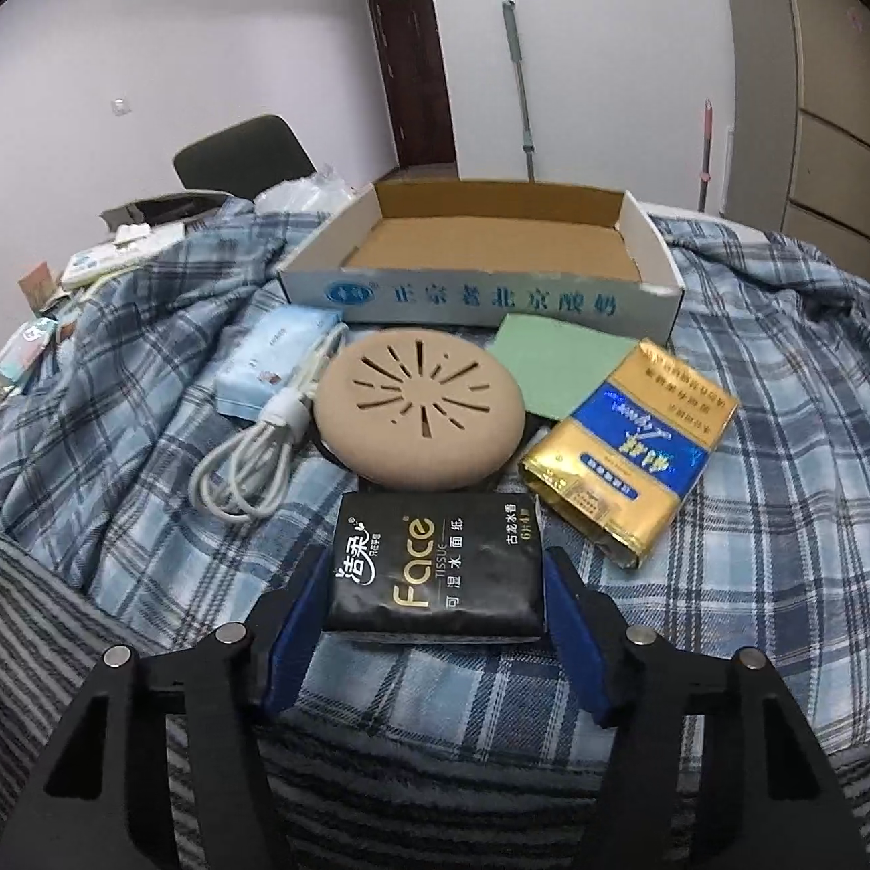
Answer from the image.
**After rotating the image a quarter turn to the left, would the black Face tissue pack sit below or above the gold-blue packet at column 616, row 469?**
below

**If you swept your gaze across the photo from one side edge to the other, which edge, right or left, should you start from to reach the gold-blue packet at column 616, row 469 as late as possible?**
left

